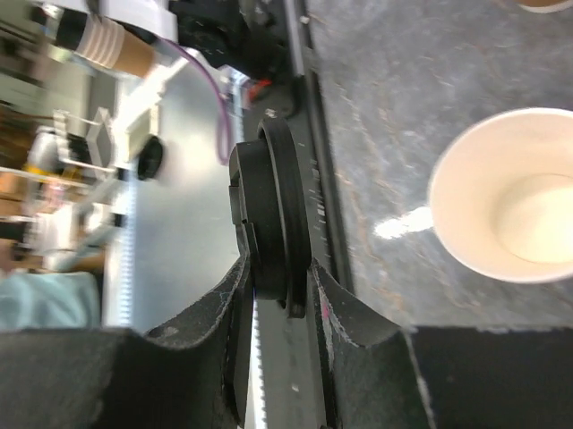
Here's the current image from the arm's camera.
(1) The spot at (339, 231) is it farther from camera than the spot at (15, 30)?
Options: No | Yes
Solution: No
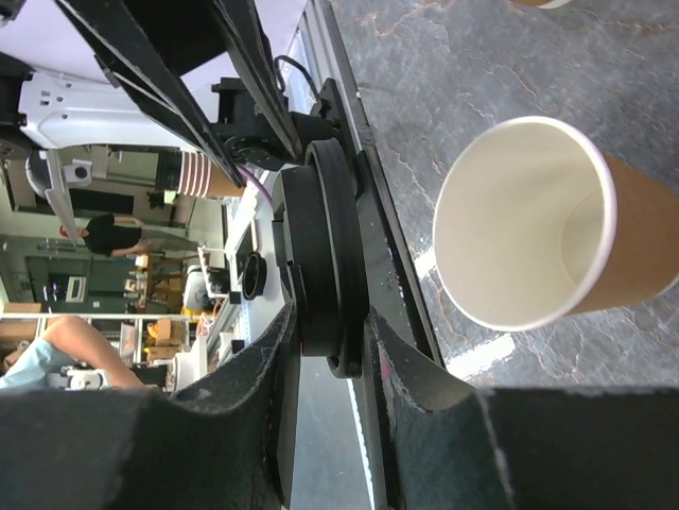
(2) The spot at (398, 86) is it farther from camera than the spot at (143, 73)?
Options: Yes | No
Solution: Yes
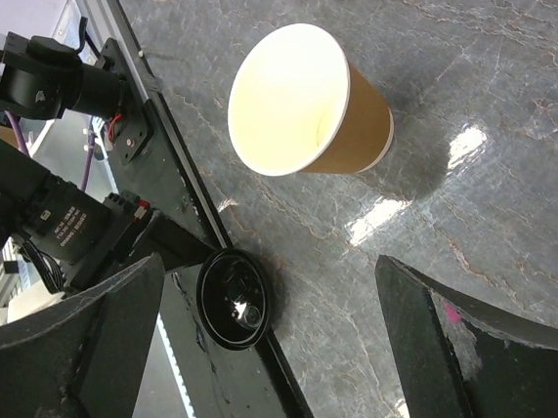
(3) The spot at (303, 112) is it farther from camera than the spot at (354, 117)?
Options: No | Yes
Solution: Yes
